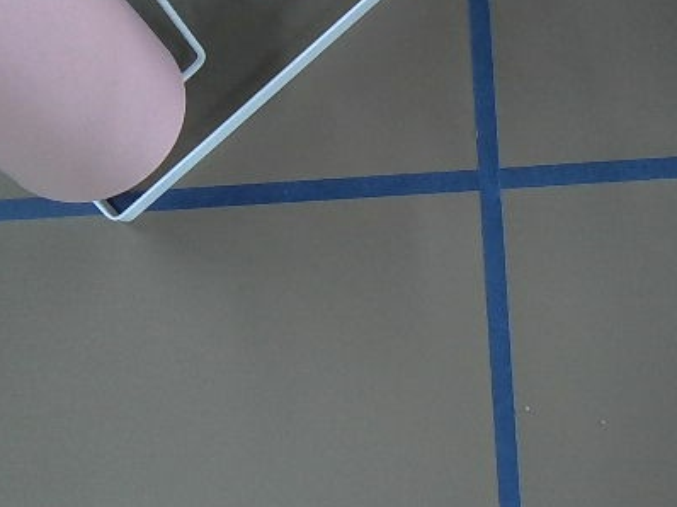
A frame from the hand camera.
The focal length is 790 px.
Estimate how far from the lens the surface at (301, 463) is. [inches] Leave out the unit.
14.6

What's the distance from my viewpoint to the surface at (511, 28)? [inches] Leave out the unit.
14.2

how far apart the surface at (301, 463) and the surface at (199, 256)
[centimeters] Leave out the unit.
10.8

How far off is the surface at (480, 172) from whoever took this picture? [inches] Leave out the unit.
14.3

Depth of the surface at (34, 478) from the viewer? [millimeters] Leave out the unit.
385

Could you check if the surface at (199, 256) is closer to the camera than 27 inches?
Yes.

